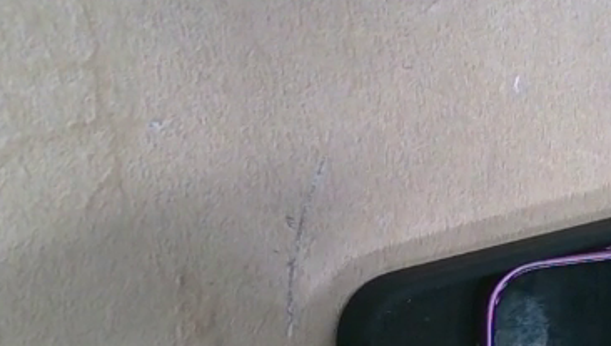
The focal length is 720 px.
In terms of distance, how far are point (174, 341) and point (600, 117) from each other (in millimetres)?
117

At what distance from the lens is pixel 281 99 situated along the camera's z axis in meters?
0.14

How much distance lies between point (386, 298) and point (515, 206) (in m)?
0.04

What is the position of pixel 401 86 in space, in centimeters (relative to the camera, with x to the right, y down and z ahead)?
(2.0, -1.8, 15.1)

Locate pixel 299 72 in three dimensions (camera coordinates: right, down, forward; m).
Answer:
(-0.001, -0.019, 0.140)

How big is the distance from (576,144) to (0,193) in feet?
0.42

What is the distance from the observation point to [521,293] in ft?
0.51

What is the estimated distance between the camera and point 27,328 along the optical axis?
123 mm

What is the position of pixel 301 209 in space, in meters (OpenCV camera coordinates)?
(0.000, 0.007, 0.143)

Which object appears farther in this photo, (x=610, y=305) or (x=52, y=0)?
(x=610, y=305)

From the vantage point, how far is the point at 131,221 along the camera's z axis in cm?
12.9

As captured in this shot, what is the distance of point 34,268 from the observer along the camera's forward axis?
0.404 feet

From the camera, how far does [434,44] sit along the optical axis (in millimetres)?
153

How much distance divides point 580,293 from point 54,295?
11.0 centimetres

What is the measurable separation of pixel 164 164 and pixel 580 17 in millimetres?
106

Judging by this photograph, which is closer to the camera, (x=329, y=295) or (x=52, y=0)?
(x=52, y=0)

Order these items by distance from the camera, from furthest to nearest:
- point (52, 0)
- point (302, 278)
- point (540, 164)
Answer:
point (540, 164)
point (302, 278)
point (52, 0)

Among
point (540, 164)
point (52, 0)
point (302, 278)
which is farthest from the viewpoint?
point (540, 164)

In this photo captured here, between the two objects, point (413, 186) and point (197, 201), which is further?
point (413, 186)

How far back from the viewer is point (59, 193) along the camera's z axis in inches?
4.88

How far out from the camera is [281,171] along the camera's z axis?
0.461ft

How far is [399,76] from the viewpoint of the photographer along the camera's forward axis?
0.15 meters
